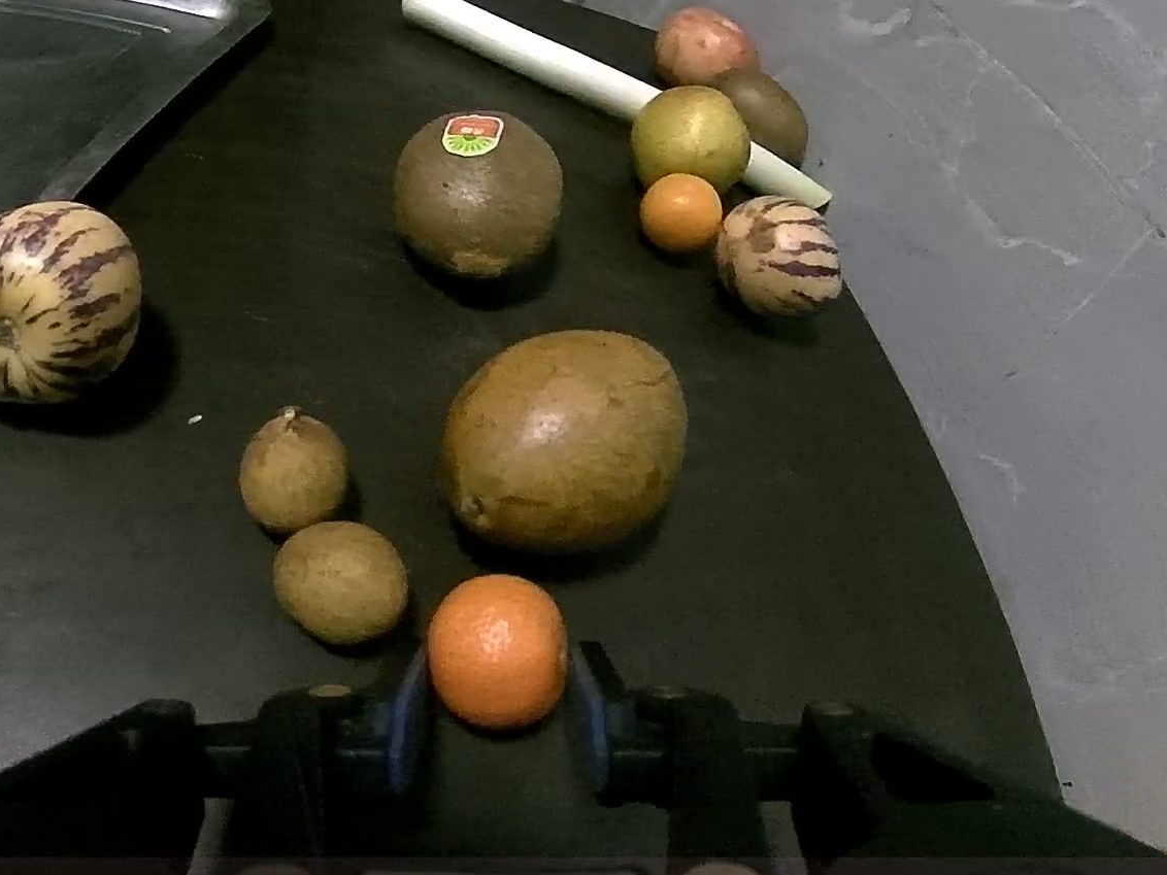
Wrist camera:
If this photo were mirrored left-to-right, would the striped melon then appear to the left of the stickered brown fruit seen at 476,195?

no

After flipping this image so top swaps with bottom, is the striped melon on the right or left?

left

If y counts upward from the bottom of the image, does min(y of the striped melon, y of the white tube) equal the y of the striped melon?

yes

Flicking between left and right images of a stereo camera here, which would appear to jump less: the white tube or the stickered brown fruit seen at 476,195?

the white tube

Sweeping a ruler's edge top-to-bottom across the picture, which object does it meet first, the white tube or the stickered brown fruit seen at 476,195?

the white tube

